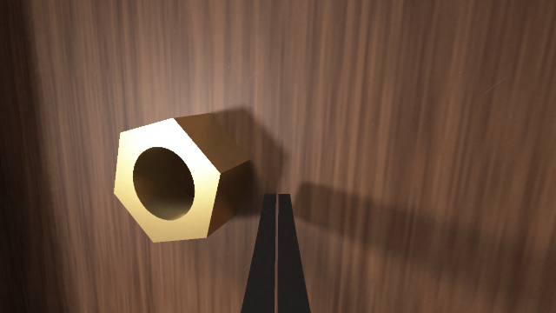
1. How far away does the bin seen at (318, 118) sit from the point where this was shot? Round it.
About 10 cm.
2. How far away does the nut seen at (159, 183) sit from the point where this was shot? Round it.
About 12 cm.
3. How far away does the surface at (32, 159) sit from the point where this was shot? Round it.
About 16 cm.
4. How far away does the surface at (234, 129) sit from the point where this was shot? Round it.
About 11 cm.
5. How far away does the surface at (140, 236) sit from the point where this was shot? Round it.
About 14 cm.
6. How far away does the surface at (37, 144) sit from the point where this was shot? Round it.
About 15 cm.
